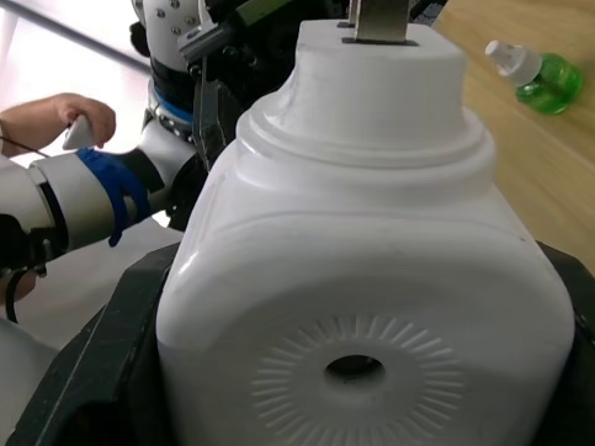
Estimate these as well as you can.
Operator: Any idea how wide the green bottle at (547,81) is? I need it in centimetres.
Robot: 3.7 centimetres
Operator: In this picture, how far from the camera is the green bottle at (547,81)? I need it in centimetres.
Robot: 37.7 centimetres
